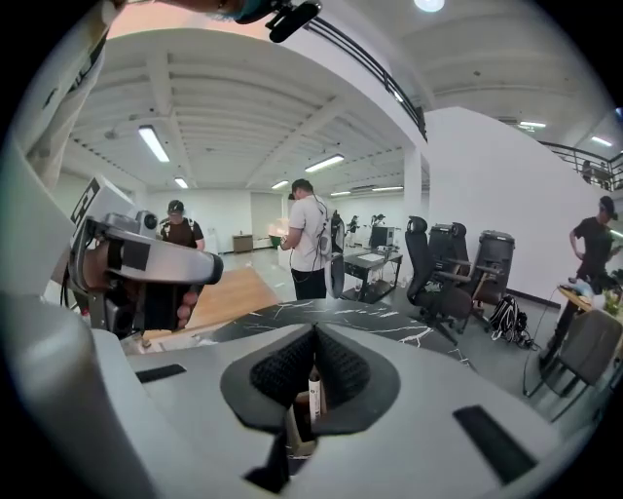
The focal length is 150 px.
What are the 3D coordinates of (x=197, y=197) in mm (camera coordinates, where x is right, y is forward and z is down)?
(-4252, 4332, -1919)

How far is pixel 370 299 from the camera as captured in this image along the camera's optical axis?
1.905 meters

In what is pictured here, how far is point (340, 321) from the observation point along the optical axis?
491mm

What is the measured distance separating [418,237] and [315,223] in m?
0.941

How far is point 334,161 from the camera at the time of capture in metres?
2.808

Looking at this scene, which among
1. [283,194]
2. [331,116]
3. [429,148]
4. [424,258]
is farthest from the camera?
[283,194]

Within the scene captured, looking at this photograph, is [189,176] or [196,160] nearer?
[196,160]

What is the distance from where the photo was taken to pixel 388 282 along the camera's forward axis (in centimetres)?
238.9

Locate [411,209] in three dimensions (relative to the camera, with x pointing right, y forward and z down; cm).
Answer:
(169.2, 227.5, -72.8)

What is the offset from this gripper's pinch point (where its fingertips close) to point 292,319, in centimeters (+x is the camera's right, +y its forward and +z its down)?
(-7.4, 39.8, 19.7)

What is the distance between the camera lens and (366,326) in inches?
17.86

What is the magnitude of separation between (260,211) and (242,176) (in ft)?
5.000

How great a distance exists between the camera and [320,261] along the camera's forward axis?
1379 millimetres

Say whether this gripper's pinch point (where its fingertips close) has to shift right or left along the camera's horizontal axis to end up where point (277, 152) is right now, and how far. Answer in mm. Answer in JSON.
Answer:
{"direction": "left", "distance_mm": 785}

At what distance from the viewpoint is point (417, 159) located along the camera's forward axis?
206.6 cm

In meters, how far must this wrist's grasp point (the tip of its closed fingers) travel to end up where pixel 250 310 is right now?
1.065

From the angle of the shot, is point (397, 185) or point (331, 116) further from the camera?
point (397, 185)

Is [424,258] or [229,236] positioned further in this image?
[229,236]

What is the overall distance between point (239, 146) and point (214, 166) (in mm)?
1294

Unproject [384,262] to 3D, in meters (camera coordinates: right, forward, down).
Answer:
(0.916, 1.846, 0.162)

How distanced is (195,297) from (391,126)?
2.604 m

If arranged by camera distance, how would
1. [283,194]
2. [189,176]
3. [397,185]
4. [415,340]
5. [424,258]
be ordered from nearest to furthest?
[415,340]
[424,258]
[189,176]
[397,185]
[283,194]

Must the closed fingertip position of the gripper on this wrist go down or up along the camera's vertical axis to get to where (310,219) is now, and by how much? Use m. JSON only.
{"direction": "up", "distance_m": 0.316}

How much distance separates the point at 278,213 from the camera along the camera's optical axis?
593.5cm

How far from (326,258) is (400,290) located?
1.648 meters

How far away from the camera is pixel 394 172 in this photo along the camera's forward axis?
4.111m

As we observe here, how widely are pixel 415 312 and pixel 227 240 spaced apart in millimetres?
6132
